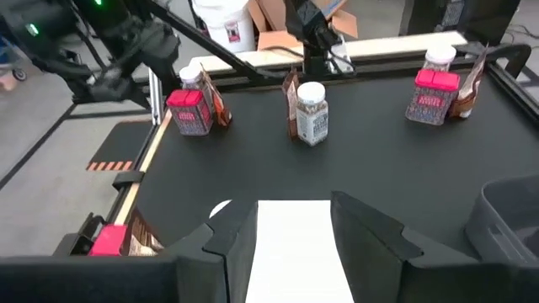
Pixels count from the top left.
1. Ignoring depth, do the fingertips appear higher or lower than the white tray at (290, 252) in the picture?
higher
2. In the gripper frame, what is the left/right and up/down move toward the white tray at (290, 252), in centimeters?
right by 1.0 cm and down by 15.5 cm
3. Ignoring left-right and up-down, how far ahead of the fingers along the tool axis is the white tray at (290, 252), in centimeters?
about 15.0 cm
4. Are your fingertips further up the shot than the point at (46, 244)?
yes
